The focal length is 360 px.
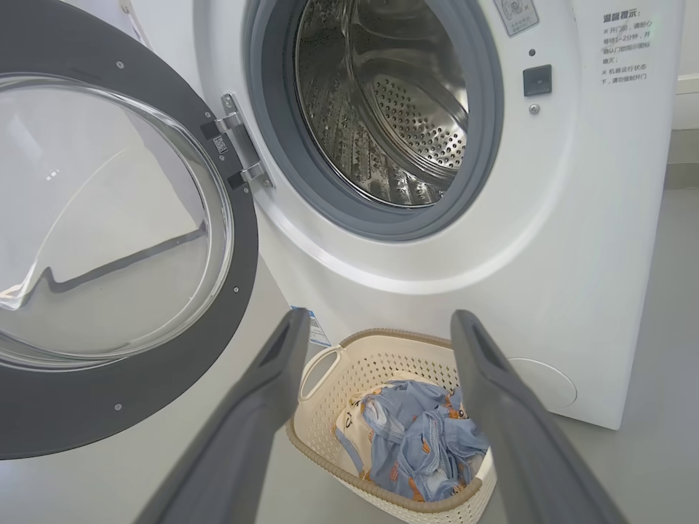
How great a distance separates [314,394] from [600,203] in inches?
17.85

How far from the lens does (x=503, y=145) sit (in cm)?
35.0

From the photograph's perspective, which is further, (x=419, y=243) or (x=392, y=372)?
(x=392, y=372)

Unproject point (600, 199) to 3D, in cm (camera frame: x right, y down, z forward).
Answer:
(22.0, -5.6, 30.5)

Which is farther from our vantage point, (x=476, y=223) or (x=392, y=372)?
(x=392, y=372)

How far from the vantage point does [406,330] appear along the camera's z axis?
57.1cm

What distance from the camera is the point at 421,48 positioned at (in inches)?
26.69

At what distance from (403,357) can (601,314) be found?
30.9cm

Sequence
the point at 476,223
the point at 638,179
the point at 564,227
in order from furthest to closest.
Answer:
the point at 476,223, the point at 564,227, the point at 638,179

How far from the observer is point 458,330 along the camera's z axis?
0.094 m

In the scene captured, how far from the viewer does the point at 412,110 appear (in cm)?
74.0

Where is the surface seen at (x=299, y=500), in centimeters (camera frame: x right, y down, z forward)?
(-7.8, 36.9, 53.0)

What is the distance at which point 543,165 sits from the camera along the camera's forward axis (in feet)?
1.100

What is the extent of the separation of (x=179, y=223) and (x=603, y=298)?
0.525m

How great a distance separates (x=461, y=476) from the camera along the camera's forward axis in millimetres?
422

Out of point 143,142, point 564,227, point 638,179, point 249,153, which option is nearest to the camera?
point 638,179

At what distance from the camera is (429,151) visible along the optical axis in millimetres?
739

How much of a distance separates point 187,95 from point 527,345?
550 mm

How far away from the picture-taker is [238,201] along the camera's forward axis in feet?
1.817

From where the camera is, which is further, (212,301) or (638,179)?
(212,301)

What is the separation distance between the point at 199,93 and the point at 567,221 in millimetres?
506

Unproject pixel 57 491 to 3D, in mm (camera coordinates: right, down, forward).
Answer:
(-587, 460, 692)

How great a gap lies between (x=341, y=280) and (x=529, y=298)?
0.965 feet
